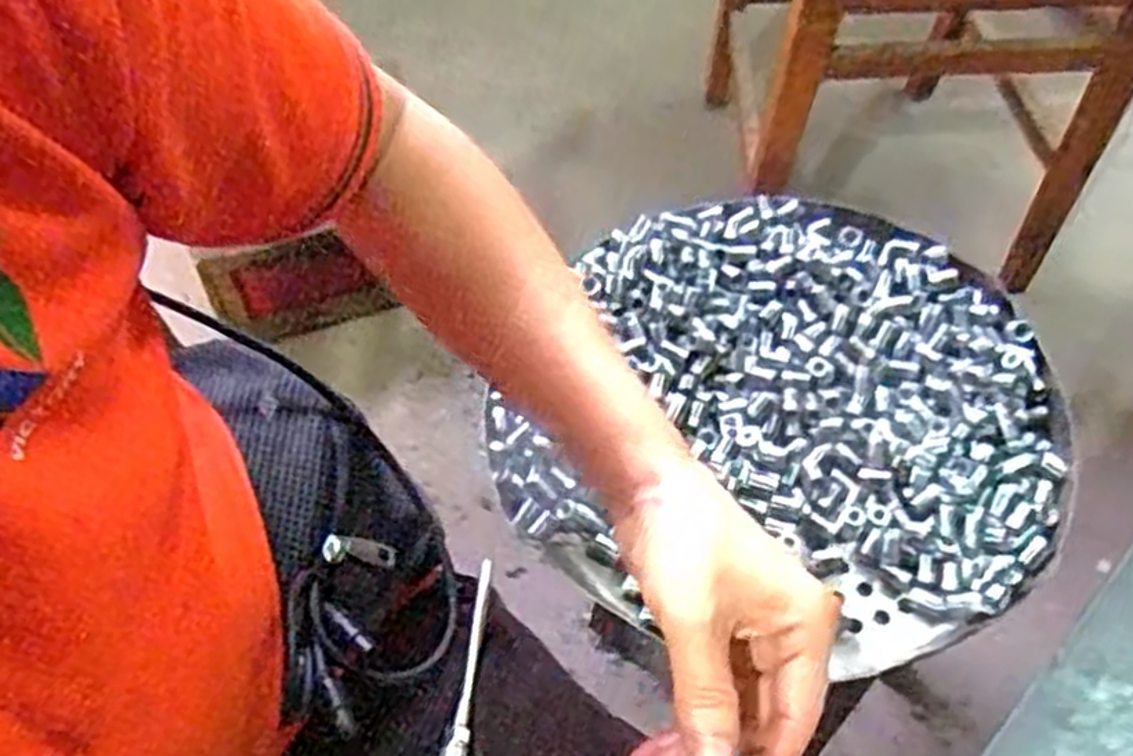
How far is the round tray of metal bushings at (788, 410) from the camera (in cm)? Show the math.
Edges: (482, 439), (1071, 439)
Physical size ≈ 40.7 cm
Apparent size = 1071 − 482 = 589 px
Focal length ≈ 970 px
Depth = focal length × physical size / apparent size = 970 × 40.7 / 589 = 67.0 cm
